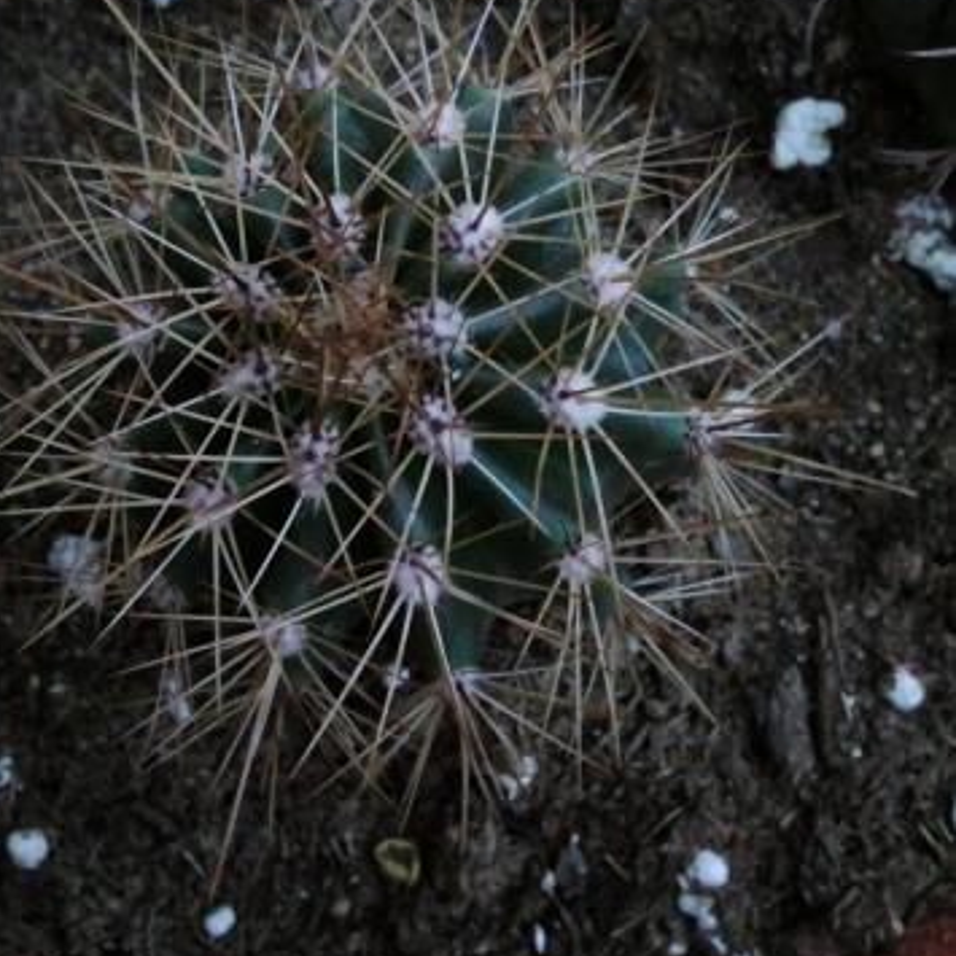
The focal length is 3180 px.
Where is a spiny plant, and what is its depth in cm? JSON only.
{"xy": [391, 389], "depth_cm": 25.1}
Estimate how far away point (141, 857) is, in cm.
28.9
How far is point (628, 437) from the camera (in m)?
0.262
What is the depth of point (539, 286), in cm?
26.0
